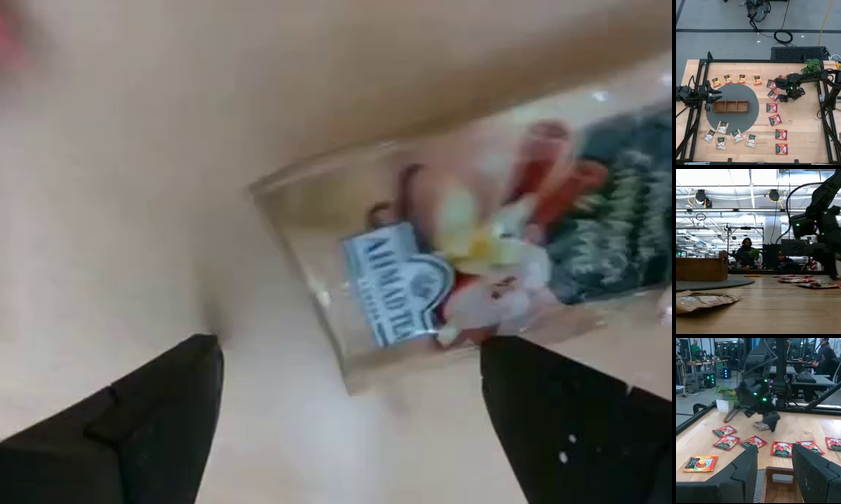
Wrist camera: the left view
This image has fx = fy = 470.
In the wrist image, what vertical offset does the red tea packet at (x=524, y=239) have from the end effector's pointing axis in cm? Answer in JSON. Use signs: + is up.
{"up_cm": 2.9}
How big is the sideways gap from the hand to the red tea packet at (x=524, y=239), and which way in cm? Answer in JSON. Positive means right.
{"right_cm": 3.0}
